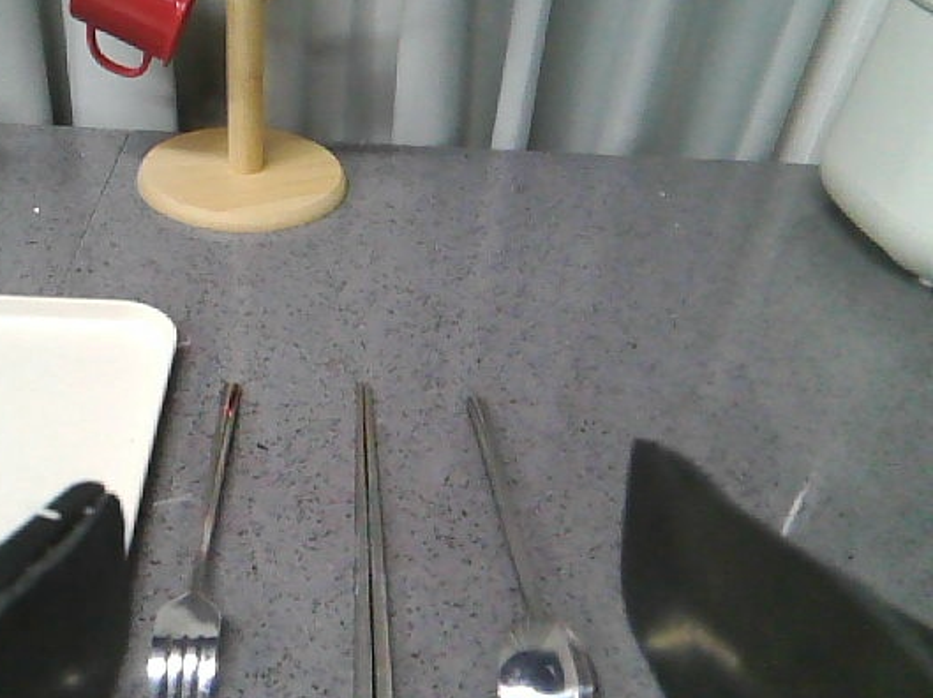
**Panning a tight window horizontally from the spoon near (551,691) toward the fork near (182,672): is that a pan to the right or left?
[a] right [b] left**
b

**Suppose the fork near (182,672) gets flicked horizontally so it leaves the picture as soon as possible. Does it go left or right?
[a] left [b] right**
a

